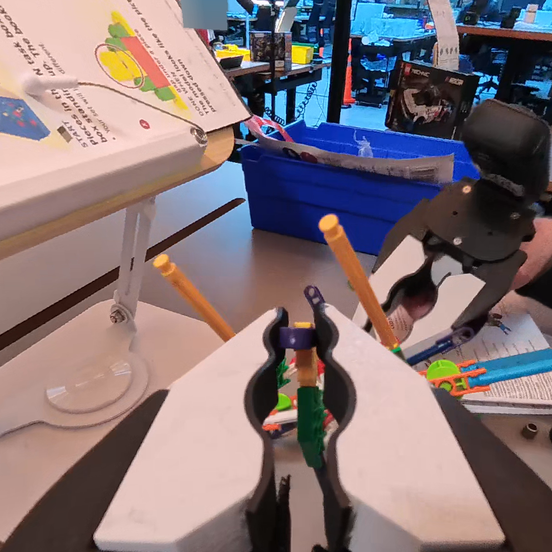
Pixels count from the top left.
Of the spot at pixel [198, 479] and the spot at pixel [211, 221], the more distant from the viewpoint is the spot at pixel [211, 221].
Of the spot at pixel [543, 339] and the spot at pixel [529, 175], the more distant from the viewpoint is the spot at pixel [543, 339].
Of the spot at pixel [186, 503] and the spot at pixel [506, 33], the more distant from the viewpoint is the spot at pixel [506, 33].
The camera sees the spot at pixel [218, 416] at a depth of 8.3 cm.
